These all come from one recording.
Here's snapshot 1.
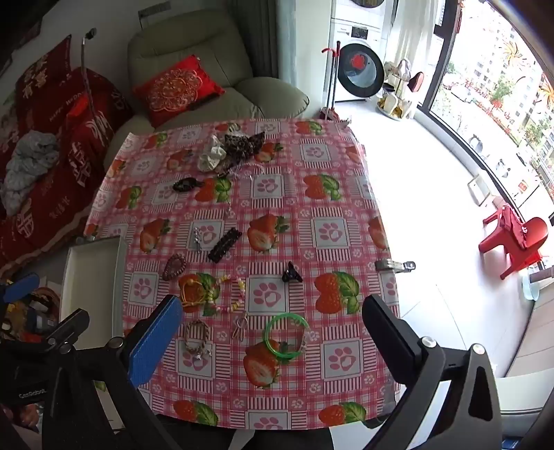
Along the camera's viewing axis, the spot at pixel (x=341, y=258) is 39 centimetres out.
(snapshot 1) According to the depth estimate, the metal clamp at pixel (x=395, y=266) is 38 centimetres from the camera.
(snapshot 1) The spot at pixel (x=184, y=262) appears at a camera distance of 39 centimetres.
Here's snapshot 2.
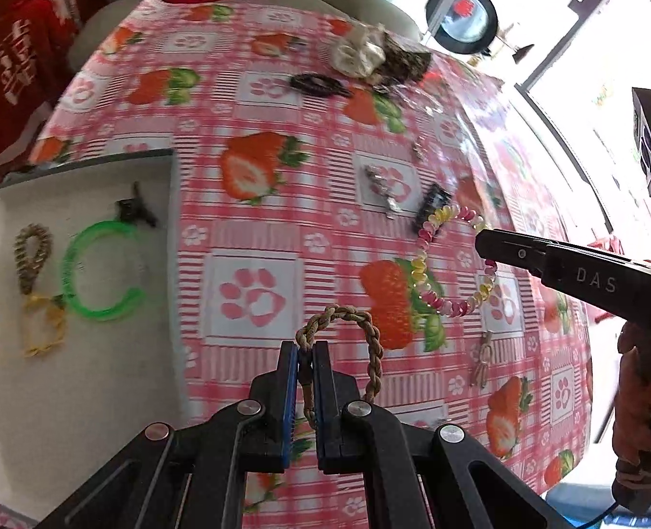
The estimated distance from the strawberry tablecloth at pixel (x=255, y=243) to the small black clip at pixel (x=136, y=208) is 10 centimetres.
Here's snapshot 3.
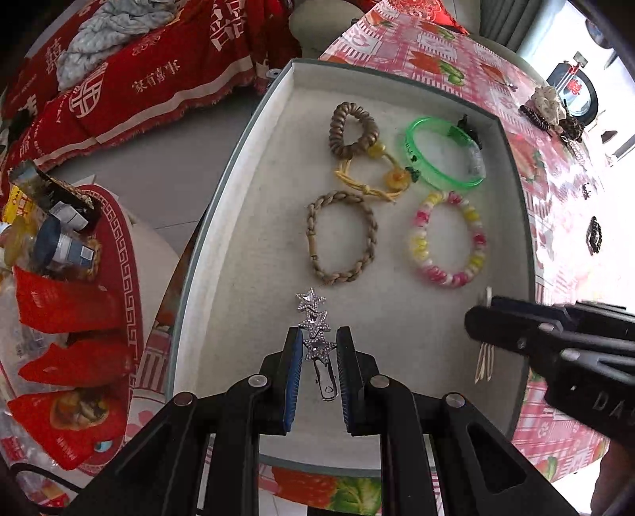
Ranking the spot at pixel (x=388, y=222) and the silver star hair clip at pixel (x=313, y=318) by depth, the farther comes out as the spot at pixel (x=388, y=222).
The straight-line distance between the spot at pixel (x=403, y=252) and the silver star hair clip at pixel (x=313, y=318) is 7 centimetres.
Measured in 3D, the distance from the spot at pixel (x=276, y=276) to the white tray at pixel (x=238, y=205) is 5 centimetres.
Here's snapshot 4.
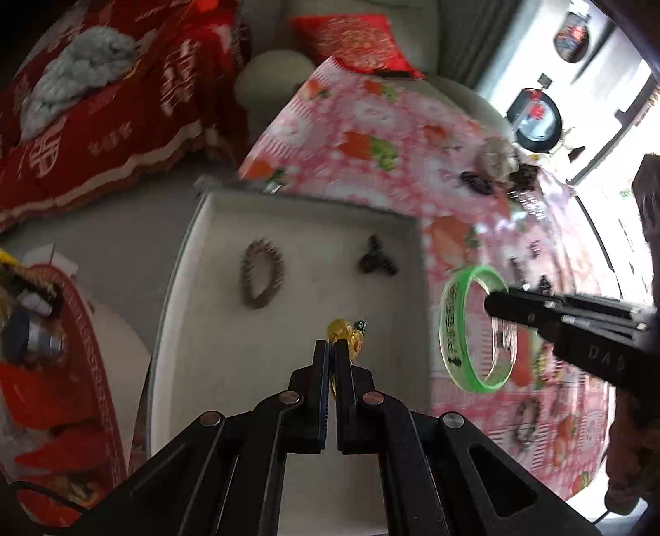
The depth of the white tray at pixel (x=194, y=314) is 20 centimetres.
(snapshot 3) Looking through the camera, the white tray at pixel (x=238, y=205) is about 15 centimetres away.
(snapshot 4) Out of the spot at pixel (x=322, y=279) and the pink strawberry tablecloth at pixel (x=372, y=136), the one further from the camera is the pink strawberry tablecloth at pixel (x=372, y=136).
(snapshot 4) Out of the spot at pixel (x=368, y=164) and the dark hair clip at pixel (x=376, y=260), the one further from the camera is the spot at pixel (x=368, y=164).
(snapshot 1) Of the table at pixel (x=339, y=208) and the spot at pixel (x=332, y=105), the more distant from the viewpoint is the spot at pixel (x=332, y=105).
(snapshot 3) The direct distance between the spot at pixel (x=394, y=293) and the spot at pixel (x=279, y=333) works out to 7 centimetres.
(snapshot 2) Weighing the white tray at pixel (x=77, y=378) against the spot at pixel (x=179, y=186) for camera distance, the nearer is the white tray at pixel (x=77, y=378).
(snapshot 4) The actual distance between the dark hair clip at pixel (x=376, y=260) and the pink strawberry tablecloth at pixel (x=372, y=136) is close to 23 centimetres.
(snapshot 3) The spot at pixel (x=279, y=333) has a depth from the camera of 14 centimetres.
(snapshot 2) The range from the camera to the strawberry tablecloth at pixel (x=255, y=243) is 23 centimetres.
